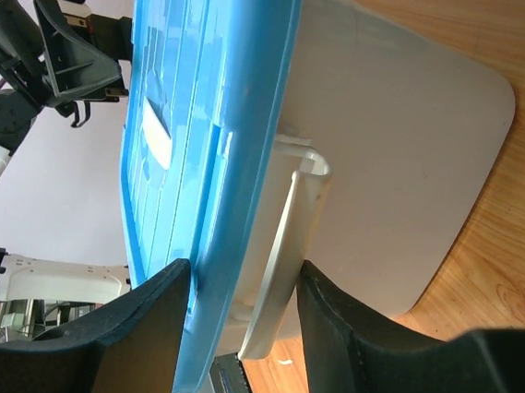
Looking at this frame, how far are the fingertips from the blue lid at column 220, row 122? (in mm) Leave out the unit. 61
